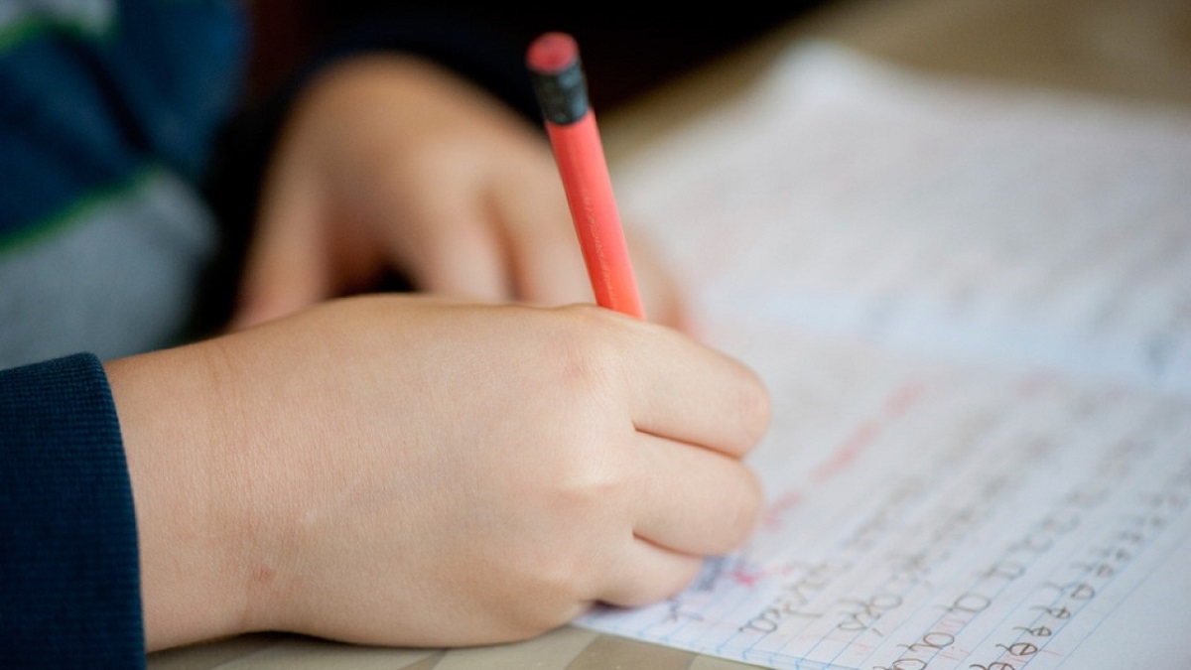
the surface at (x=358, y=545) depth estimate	177 millimetres.
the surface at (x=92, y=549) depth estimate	165 millimetres.
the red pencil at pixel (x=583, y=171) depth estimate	174 millimetres.
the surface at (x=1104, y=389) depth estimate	231 millimetres.
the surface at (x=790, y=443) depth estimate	229 millimetres.
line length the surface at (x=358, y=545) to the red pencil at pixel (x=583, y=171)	47 millimetres.
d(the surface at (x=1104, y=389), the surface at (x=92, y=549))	141 millimetres.
